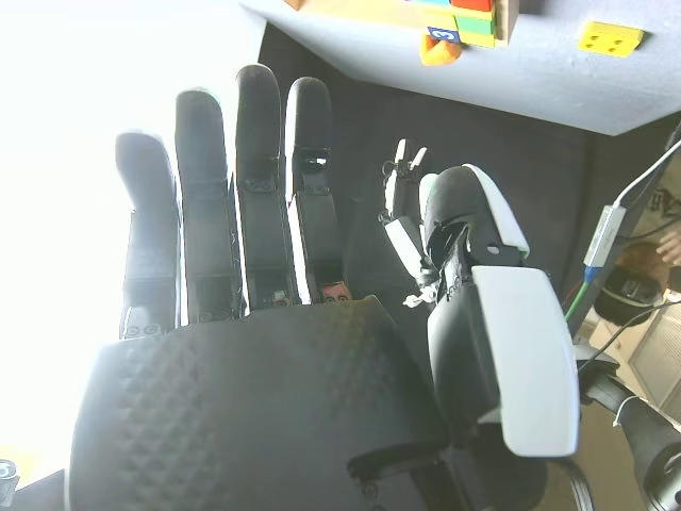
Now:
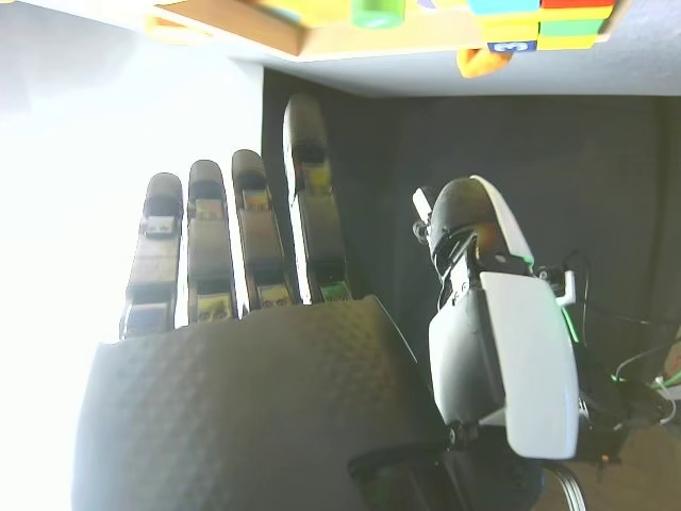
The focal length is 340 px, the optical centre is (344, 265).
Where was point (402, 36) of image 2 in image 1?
[376, 13]
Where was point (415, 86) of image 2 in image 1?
[392, 75]
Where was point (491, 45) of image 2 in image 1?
[430, 29]
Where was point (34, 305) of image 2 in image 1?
[23, 168]
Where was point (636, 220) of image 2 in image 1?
[553, 233]
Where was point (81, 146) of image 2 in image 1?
[96, 41]
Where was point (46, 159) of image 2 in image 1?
[63, 43]
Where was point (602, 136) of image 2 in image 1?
[538, 156]
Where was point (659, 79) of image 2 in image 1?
[574, 108]
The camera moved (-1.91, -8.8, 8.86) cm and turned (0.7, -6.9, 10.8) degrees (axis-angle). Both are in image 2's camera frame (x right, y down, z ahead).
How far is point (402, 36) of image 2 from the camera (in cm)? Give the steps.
Same point in image 1: (376, 13)
Lens distortion: too large to triangulate
Depth ≈ 25.1 cm
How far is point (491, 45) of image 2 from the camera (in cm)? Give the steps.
Same point in image 1: (430, 29)
Lens distortion: too large to triangulate
Depth ≈ 20.6 cm
